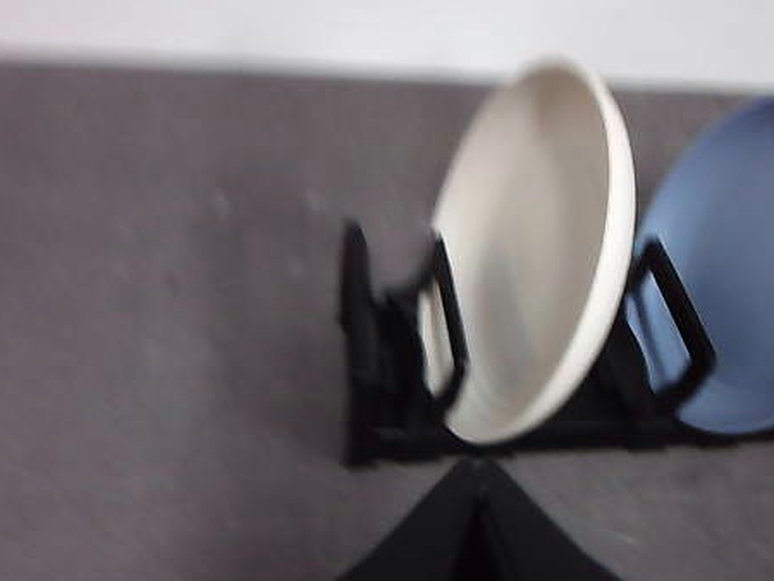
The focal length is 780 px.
With the rack at column 374, row 358 as the reference, the cream-white plate at column 537, row 248 lies to the right in the picture.
The rack at column 374, row 358 is the target; the vertical direction the cream-white plate at column 537, row 248 needs to travel in the image is down.
